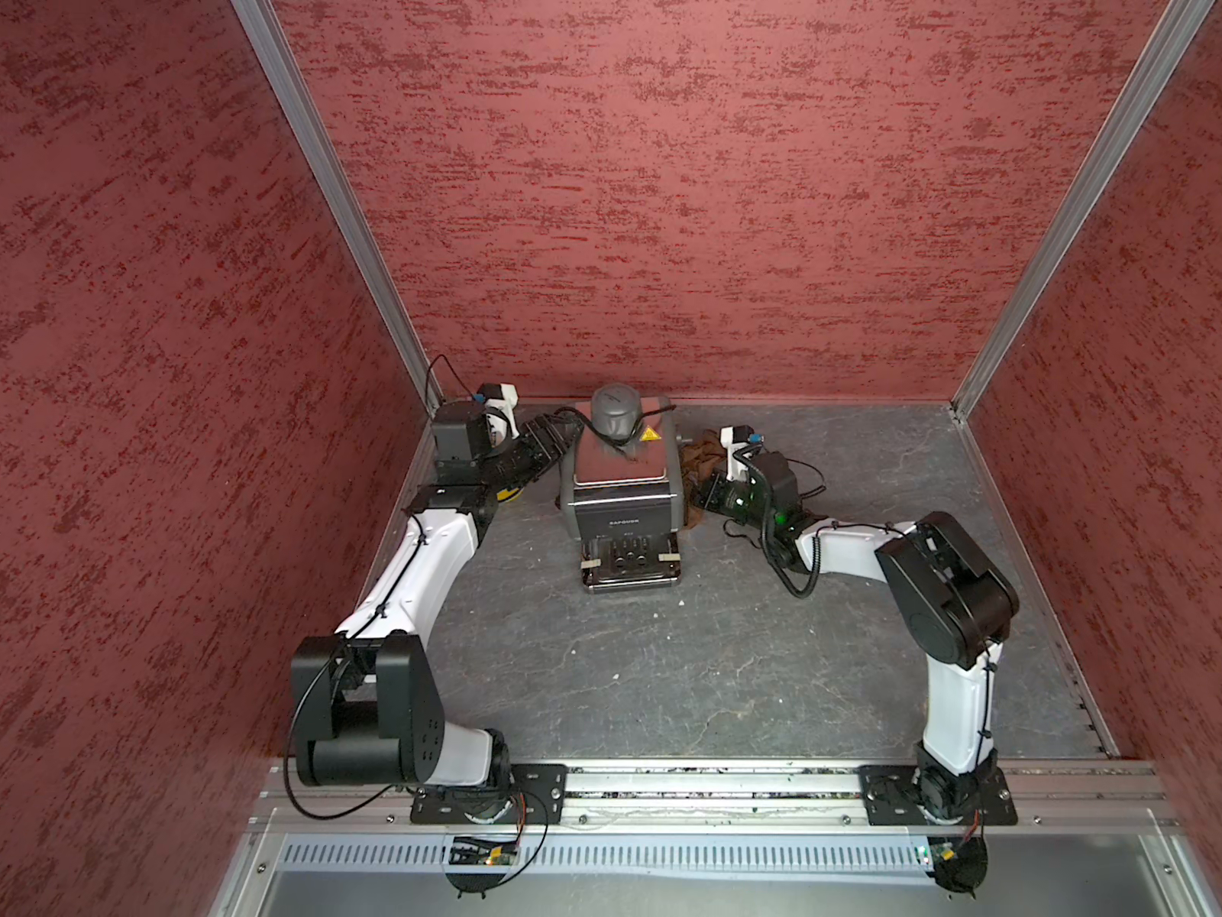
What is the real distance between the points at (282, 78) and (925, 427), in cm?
125.8
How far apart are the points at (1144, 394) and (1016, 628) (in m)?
0.407
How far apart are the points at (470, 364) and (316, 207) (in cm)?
40.2
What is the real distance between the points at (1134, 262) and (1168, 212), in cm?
7.2
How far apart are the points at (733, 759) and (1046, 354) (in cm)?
88.5
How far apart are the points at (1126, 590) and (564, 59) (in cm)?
111.1
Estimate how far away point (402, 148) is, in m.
0.855
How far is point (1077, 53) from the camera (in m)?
0.761
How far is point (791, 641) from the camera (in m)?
0.897
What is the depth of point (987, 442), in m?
1.204
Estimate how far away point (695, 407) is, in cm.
122.8
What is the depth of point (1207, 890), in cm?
70.1
